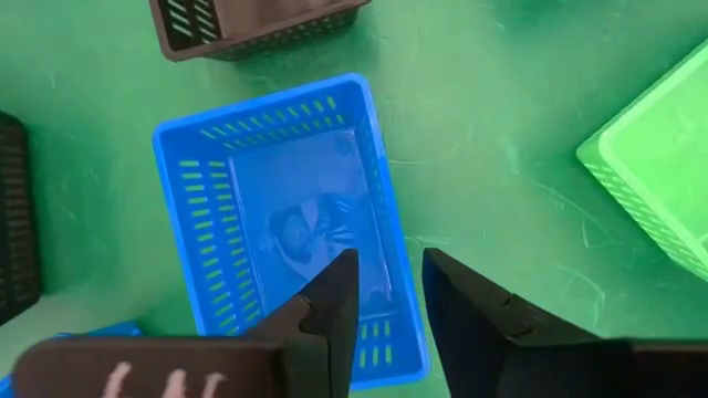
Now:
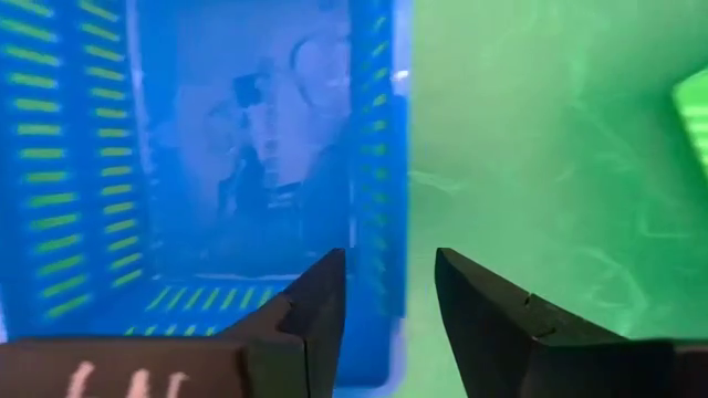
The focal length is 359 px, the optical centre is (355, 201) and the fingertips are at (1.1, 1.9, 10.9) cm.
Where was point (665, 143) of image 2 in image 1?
[588, 183]
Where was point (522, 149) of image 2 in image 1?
[488, 208]
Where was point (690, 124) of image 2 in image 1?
[592, 173]
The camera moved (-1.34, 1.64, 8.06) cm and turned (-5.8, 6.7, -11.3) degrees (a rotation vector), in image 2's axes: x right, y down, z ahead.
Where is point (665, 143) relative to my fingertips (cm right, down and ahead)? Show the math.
Same point in image 1: (588, 183)
Lens distortion: small
Corrected for the turn = (588, 183) rotated by (5.8, -6.7, 11.3) degrees = (536, 188)
Parallax in x = 536 - 665 = -129 px
Pixels from centre = 536 - 355 = 181 px
Depth = (focal length * move right - pixels from centre * move ahead) / parallax = (359 * (-1.34) - 181 * 8.06) / (-129) = (-481.06 - 1458.86) / (-129) = -1939.92 / (-129) = 15.0 cm
Right of the camera ~ 13.1 cm
Down from the camera ~ -2.5 cm
From the fingertips = (right, down, depth) - fingertips = (13.1, -2.5, 15.0) - (1.1, 1.9, 10.9) = (12.0, -4.4, 4.1) cm
Would the fingertips close on that exact spot? no
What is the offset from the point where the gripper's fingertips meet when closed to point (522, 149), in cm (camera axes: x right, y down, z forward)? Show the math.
Same point in image 1: (488, 208)
Lens distortion: small
Corrected for the turn = (488, 208) rotated by (5.8, -6.7, 11.3) degrees = (442, 193)
Parallax in x = 442 - 522 = -80 px
Pixels from centre = 442 - 355 = 87 px
Depth = (focal length * move right - pixels from centre * move ahead) / parallax = (359 * (-1.34) - 87 * 8.06) / (-80) = (-481.06 - 701.22) / (-80) = -1182.28 / (-80) = 14.8 cm
Right of the camera = (x - centre x) * depth / focal length = (522 - 355) * 14.8 / 359 = 6.9 cm
Down from the camera = (y - centre y) * depth / focal length = (149 - 201) * 14.8 / 359 = -2.1 cm
From the fingertips = (right, down, depth) - fingertips = (6.9, -2.1, 14.8) - (1.1, 1.9, 10.9) = (5.8, -4.0, 3.9) cm
Would the fingertips close on that exact spot? no
